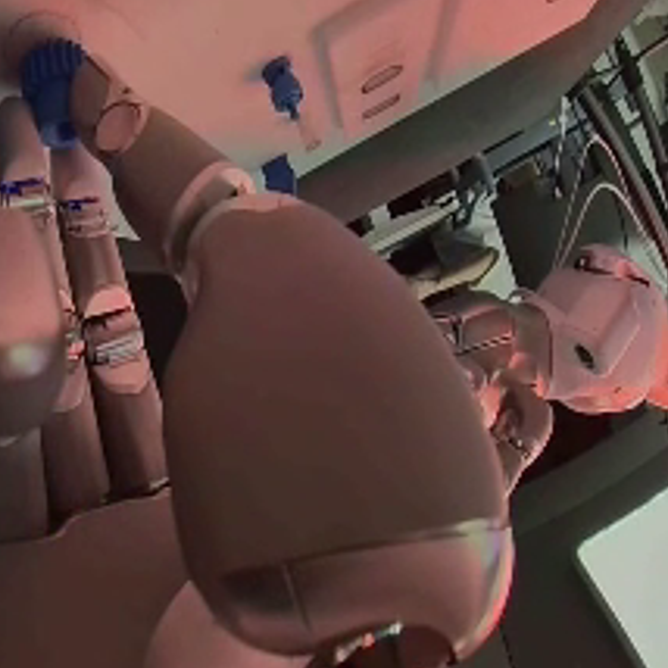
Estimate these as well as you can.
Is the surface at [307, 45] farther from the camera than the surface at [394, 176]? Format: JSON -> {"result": false}
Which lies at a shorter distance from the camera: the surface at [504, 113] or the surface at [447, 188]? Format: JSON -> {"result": "surface at [504, 113]"}
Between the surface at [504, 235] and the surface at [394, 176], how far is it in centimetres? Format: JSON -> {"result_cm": 123.2}
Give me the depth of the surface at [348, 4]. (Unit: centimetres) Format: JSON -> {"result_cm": 14.3}
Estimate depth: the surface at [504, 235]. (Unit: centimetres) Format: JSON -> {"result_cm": 159.3}
